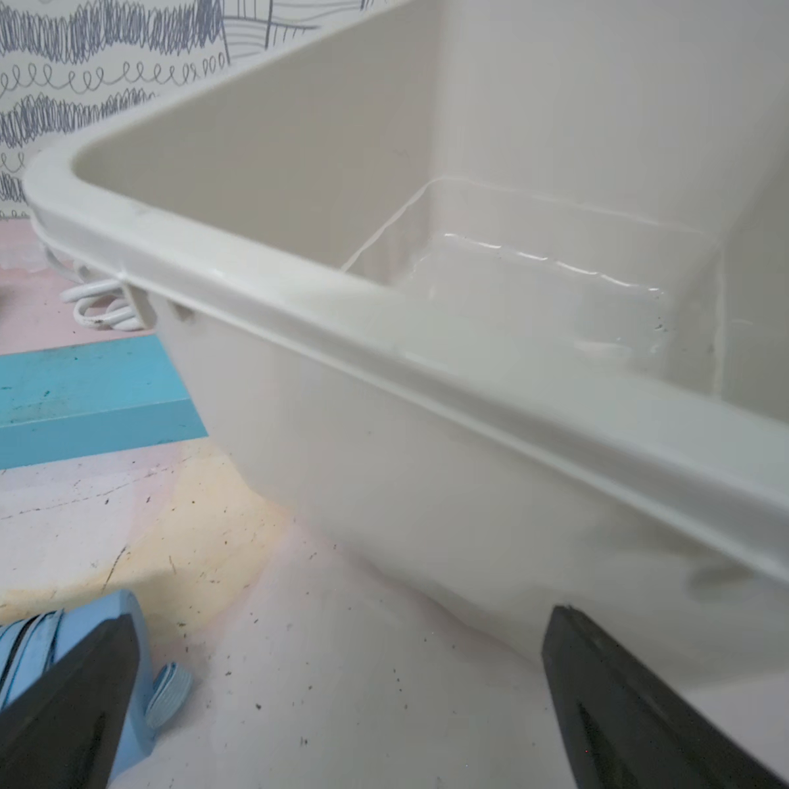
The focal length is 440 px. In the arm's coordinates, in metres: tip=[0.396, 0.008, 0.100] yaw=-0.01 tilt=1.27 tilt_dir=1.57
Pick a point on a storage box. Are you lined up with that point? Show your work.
Storage box: pixel (394, 327)
Going straight down, the gripper lands at: (344, 727)
Error right in the picture ≈ 0.010 m
Error up in the picture ≈ 0.020 m
Picture right, in the arm's axes = (cos(yaw), sin(yaw)) = (cos(-0.01), sin(-0.01)) = (1.000, -0.010)
Picture up, in the arm's axes = (-sin(yaw), cos(yaw)) = (0.010, 1.000)
Move = error right * picture right + error up * picture up = 0.010 * (1.000, -0.010) + 0.020 * (0.010, 1.000) = (0.010, 0.020) m
New position = tip + move = (0.396, 0.008) + (0.010, 0.020) = (0.406, 0.028) m
Length of the move = sqrt(0.010^2 + 0.020^2) = 0.022 m
Lined up (within 0.02 m)? 0.022 >= 0.02, so no
